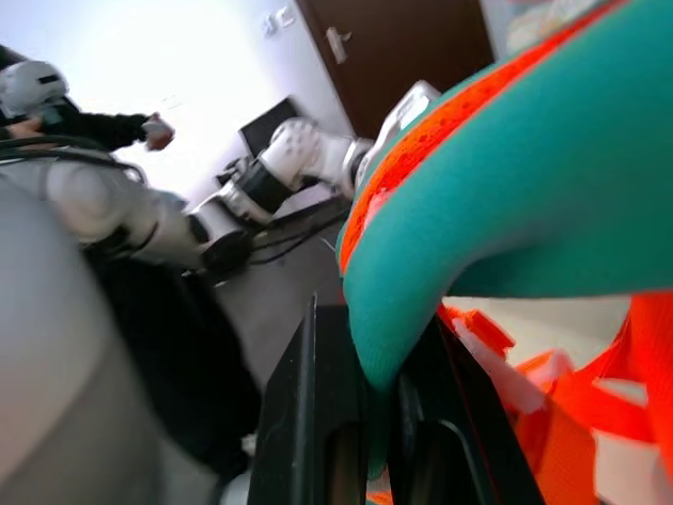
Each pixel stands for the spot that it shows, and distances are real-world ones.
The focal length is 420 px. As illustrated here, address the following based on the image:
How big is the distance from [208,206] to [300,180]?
96mm

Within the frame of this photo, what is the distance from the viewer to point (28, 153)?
0.929 ft

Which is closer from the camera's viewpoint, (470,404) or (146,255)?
(470,404)

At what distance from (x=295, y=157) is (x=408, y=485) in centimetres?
38.3

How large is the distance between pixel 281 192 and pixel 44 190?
205mm

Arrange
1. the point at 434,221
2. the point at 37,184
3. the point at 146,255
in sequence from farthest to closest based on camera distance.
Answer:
1. the point at 146,255
2. the point at 37,184
3. the point at 434,221

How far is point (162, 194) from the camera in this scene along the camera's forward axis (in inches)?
15.04

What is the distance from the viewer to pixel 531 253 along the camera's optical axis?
0.067 m

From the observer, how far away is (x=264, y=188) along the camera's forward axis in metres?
0.417

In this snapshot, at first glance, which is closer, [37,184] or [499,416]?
[499,416]

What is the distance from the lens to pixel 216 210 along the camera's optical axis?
405 millimetres

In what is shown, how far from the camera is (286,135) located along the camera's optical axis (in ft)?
1.379

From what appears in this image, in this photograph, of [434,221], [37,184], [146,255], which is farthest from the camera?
[146,255]

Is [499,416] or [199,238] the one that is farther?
[199,238]

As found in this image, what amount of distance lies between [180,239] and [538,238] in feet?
1.217

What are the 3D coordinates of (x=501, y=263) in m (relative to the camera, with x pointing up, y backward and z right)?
(-0.002, -0.070, 0.027)

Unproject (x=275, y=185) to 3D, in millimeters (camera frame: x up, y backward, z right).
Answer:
(67, -420, -61)

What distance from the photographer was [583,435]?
0.119 metres

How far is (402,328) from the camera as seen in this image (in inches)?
2.39

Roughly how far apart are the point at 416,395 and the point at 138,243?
1.172 feet

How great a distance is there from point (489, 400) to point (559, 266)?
2.4 cm

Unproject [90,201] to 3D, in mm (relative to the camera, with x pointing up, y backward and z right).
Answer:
(38, -304, -181)

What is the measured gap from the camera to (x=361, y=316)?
0.063 m
